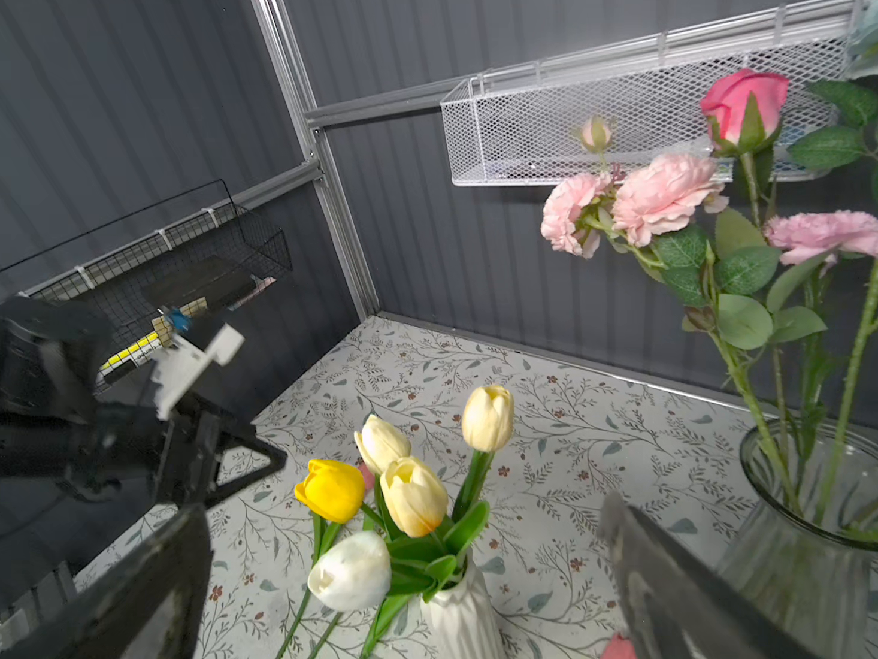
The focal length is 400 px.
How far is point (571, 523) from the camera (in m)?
0.507
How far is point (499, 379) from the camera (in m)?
0.747
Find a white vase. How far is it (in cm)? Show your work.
Location: (458, 613)
Opposite edges: (429, 626), (492, 607)
Size in the image = sqrt((492 - 429)^2 + (626 - 607)^2) = 66 px
Actual size: about 5.5 cm
Depth = focal length * actual size / size in the image = 400 * 5.5 / 66 = 33.3 cm
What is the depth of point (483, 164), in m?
0.537
